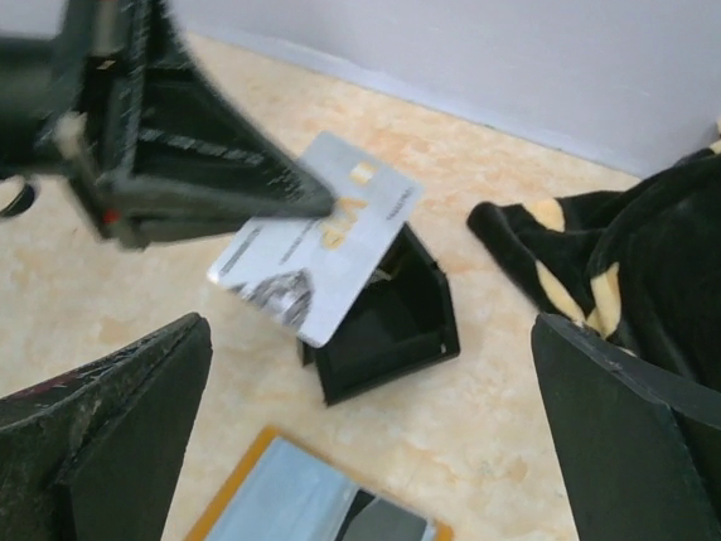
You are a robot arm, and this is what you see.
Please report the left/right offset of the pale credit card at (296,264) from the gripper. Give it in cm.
Left: 3.3cm

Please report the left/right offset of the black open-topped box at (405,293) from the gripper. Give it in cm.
Right: 2.0cm

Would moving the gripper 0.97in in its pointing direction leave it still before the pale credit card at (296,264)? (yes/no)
Yes

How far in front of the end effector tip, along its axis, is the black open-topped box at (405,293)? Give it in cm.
21.5cm

